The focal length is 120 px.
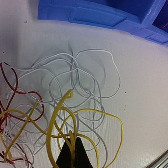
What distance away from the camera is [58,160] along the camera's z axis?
6.1cm

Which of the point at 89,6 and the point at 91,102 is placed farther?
the point at 91,102

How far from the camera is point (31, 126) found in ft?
0.456

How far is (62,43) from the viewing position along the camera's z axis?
160mm

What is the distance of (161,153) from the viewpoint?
0.876 ft

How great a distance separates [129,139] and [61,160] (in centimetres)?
19.1

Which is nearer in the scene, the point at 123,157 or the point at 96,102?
the point at 96,102

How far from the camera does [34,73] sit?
0.471 ft

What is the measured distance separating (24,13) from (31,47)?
0.056 m

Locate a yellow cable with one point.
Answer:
[55,115]

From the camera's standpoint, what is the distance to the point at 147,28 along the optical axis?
0.159 metres

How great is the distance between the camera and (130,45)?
0.705ft

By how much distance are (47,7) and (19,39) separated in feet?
0.203

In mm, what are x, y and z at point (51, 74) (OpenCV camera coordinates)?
(-43, -13, 153)

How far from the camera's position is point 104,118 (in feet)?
0.601

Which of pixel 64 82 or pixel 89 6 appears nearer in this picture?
pixel 89 6

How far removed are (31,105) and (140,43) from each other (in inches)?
9.40

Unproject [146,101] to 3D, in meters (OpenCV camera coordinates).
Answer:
(0.134, 0.037, 0.228)
